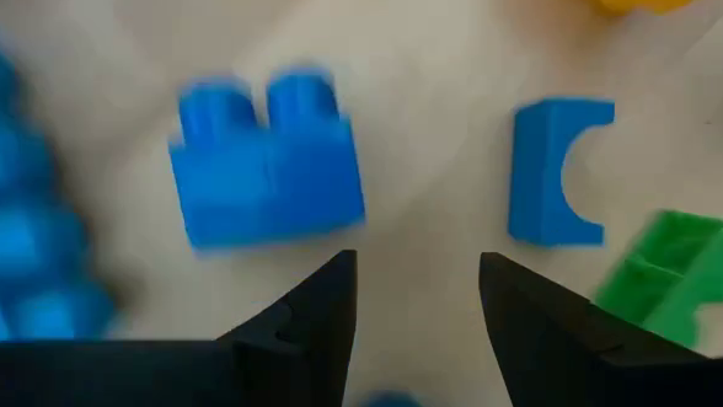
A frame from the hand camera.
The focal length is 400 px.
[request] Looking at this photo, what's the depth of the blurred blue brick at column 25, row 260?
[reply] I'd say 13.8 centimetres.
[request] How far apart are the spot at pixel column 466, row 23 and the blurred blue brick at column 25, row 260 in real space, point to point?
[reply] approx 19.5 centimetres
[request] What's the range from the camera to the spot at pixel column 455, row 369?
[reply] It's roughly 19.3 centimetres from the lens.
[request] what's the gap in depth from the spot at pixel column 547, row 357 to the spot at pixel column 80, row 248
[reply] 8.6 centimetres more distance.
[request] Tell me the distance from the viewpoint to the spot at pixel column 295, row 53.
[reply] That's 16.9 centimetres.
